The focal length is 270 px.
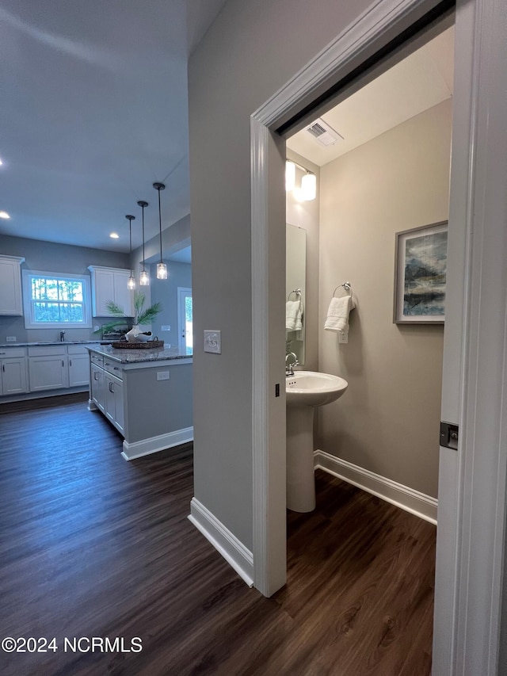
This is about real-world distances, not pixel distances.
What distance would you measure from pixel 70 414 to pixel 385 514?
13.5ft

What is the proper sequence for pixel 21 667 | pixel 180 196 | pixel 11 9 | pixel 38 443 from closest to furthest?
pixel 21 667 → pixel 11 9 → pixel 38 443 → pixel 180 196

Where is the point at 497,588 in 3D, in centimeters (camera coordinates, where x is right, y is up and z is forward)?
(55, -56, 62)

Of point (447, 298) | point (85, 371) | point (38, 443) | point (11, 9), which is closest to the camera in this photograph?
point (447, 298)

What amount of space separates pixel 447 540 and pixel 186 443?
8.81 feet

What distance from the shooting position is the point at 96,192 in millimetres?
3379

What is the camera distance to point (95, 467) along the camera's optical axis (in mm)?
2455

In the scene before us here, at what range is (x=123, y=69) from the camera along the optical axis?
166 cm

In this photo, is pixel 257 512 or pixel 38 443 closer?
pixel 257 512

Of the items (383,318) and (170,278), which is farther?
(170,278)

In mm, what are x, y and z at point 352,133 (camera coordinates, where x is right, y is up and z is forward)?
(684, 1407, 1889)

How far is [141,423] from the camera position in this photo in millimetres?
2695

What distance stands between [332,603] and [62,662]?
3.62 feet

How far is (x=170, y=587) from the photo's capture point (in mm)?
1327

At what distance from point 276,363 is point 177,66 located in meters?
1.88

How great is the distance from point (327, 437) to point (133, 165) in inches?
126

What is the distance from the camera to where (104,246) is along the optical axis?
564 cm

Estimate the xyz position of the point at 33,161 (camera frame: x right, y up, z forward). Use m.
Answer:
(-2.14, 1.72, 2.67)

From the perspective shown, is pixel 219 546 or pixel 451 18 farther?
pixel 219 546

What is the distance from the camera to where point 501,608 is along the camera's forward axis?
623 mm

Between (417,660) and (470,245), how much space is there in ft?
4.89

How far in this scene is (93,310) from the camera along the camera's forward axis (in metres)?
5.60

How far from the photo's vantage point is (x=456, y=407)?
0.66 metres
